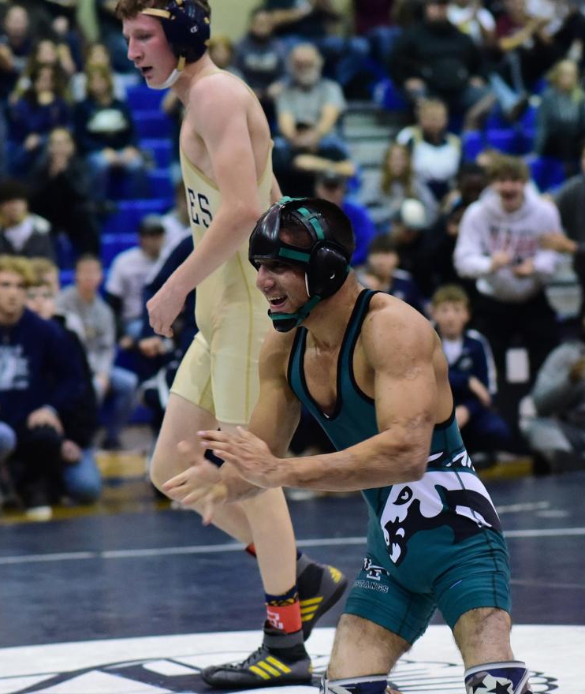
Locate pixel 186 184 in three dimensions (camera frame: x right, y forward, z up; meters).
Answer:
(-0.27, 4.09, 0.41)

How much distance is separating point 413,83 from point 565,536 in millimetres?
7736

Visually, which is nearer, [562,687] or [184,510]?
[562,687]

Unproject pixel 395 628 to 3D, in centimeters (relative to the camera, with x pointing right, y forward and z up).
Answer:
(21, 329, -57)

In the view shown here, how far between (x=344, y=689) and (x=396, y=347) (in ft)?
2.24

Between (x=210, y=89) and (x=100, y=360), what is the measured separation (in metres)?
5.65

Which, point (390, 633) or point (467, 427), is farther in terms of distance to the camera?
point (467, 427)

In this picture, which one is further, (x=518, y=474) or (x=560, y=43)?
(x=560, y=43)

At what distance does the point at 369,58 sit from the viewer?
47.0 ft

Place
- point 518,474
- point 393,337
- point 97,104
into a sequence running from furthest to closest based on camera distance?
1. point 97,104
2. point 518,474
3. point 393,337

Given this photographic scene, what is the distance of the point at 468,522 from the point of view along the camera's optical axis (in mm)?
3250

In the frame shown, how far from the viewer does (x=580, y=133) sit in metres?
12.8

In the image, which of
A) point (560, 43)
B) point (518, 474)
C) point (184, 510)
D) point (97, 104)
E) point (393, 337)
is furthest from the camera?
point (560, 43)

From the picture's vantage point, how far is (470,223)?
9230 millimetres

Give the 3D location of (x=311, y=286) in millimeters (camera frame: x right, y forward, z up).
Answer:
(36, 3170, 117)

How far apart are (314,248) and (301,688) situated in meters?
1.21

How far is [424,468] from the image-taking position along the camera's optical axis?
306 cm

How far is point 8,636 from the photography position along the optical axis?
4.65 metres

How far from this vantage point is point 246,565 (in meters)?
5.81

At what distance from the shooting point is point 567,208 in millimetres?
9480

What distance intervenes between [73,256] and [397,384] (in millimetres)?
7739

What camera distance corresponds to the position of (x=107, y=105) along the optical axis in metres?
11.4

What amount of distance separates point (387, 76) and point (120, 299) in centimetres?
491
